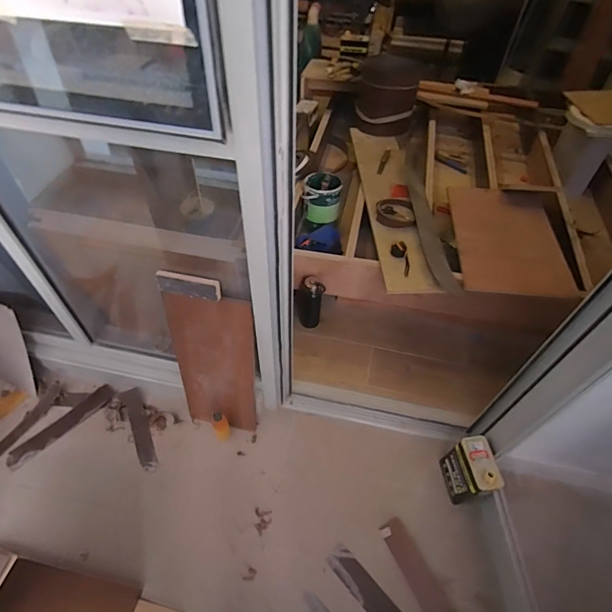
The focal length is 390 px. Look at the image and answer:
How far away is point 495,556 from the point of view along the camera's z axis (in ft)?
3.626

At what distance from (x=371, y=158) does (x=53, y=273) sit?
1482 mm

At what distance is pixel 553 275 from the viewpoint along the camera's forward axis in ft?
4.308

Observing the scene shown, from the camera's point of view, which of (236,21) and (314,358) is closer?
(236,21)

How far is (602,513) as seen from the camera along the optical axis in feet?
3.547

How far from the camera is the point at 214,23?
0.584 metres

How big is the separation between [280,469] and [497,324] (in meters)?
0.952

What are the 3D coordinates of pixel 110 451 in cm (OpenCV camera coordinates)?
(-71.4, 53.5, 137.3)

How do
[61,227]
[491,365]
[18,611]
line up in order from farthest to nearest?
[61,227], [491,365], [18,611]

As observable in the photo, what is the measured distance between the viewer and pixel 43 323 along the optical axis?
148.0 centimetres

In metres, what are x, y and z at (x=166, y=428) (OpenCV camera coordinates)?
(-0.521, 0.462, 1.417)

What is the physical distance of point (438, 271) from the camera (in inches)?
52.65

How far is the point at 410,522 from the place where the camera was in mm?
1287

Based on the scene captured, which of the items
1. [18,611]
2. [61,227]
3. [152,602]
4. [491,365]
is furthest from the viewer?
[61,227]

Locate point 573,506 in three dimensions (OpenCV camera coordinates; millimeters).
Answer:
(824, 624, 1168)

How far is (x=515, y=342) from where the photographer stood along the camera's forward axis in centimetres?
139.4

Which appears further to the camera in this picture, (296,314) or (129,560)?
(296,314)

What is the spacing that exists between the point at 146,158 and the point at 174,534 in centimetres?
153.0

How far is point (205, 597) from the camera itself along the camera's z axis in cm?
110.2

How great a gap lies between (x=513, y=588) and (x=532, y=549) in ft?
0.925

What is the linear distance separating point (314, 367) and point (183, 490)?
2.223 feet

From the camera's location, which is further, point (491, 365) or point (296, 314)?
point (296, 314)

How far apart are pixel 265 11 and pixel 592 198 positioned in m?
1.905
